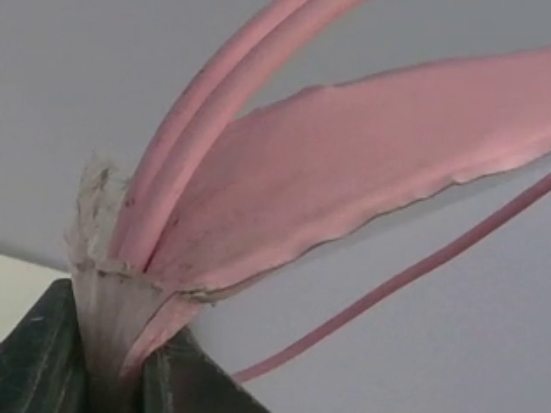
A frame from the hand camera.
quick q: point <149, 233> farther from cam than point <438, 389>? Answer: nope
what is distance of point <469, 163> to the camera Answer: 11.9cm
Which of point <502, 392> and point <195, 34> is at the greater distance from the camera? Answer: point <502, 392>
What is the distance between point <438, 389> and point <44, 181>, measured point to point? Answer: 56.9cm
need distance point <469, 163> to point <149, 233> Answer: 4.9cm
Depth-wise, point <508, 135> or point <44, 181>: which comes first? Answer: point <508, 135>
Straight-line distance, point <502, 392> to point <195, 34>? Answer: 61.3cm
